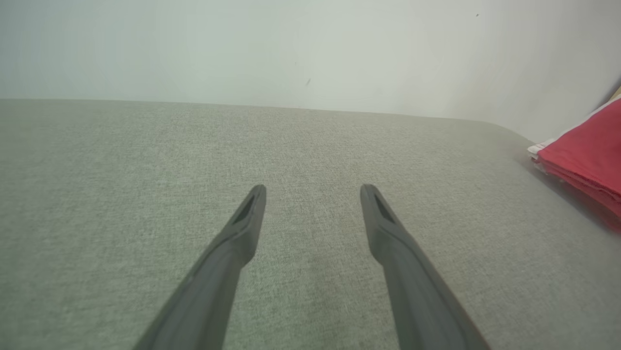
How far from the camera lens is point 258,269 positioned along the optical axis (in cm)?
13.4

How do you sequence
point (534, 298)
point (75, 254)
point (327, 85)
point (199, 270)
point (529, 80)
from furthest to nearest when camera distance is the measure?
1. point (529, 80)
2. point (327, 85)
3. point (534, 298)
4. point (75, 254)
5. point (199, 270)

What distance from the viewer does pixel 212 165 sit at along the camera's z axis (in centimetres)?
19.5

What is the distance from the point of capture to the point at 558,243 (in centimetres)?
20.5

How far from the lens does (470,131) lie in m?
0.40

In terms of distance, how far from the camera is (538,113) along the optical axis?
0.85 m

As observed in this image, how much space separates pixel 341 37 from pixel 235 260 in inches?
20.91

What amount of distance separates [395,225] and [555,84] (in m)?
1.15

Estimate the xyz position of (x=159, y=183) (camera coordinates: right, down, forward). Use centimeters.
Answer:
(-11.0, -0.1, 16.8)

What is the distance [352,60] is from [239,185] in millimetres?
461

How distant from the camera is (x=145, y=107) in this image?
0.27m

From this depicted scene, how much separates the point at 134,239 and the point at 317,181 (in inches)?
5.25

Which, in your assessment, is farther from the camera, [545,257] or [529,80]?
[529,80]

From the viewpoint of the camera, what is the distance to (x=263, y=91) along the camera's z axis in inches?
19.73

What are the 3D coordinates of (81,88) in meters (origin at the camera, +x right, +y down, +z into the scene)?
(-0.406, -0.170, 0.393)

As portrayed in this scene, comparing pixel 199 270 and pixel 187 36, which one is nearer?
pixel 199 270

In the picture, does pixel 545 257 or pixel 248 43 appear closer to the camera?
pixel 545 257

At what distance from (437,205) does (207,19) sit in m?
0.46

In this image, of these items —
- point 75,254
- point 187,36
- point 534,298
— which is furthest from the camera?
point 187,36

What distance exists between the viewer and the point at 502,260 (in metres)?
0.18

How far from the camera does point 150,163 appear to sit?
18.5 centimetres

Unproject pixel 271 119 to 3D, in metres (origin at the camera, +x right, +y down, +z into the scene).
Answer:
(-0.049, -0.084, 0.299)

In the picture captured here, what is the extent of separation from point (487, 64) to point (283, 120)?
2.227 ft
